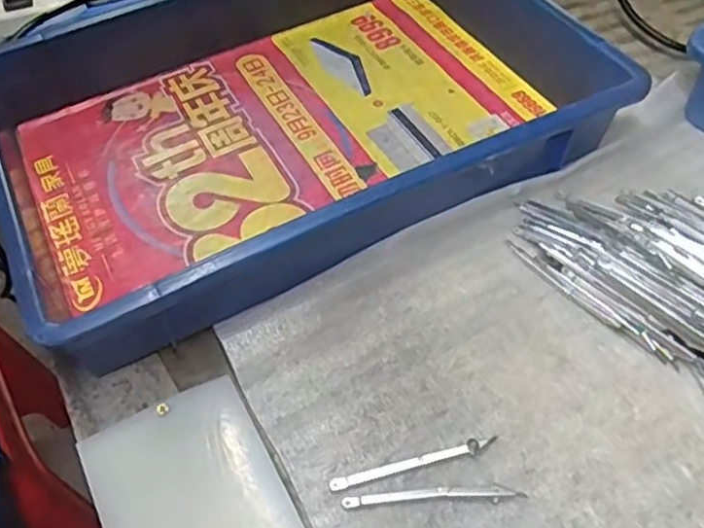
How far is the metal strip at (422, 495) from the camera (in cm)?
35.5
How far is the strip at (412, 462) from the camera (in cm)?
36.7
